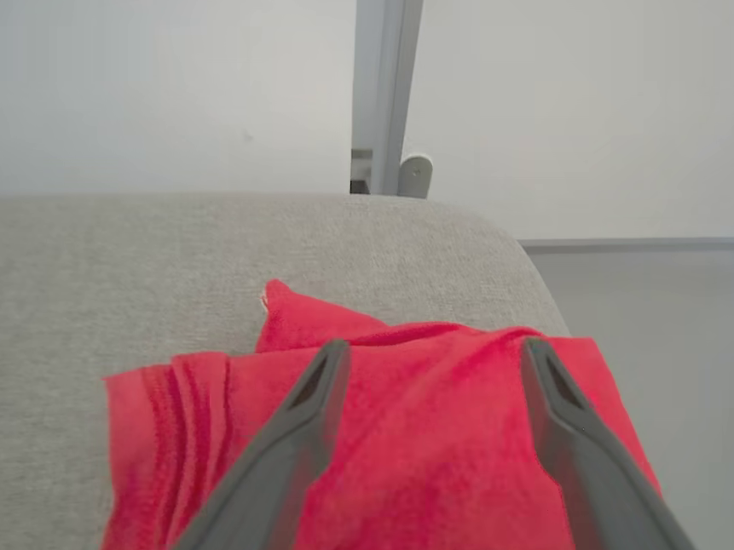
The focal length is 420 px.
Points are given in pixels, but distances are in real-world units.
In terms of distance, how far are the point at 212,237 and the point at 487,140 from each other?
37.6 cm

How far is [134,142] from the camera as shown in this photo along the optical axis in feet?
1.396

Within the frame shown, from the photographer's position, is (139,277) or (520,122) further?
(520,122)

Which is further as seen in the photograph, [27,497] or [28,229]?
[28,229]

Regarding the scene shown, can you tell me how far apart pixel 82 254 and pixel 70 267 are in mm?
13

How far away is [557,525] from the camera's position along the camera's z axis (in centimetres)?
14.2

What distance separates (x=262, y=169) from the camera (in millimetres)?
463

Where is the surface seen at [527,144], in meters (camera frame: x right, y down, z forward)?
(0.213, -0.175, 0.554)

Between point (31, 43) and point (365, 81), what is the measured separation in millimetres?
259

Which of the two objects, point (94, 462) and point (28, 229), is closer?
point (94, 462)

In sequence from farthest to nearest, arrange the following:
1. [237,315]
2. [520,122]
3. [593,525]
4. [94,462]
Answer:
[520,122] → [237,315] → [94,462] → [593,525]

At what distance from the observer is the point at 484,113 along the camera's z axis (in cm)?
51.4

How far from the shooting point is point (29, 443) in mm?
196

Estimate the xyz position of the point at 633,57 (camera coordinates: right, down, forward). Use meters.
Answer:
(0.329, -0.271, 0.501)

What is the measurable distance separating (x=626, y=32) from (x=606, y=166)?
0.183 meters

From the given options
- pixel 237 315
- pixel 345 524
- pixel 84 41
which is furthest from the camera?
pixel 84 41

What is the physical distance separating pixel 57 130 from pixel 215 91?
139 millimetres

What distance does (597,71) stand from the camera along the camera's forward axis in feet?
1.656

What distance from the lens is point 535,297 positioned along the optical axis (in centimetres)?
29.7

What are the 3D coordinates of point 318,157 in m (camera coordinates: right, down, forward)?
(-0.049, -0.122, 0.464)

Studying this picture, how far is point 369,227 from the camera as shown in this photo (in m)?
0.333

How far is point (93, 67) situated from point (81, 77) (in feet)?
0.045

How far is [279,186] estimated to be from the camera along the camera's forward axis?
48.0cm
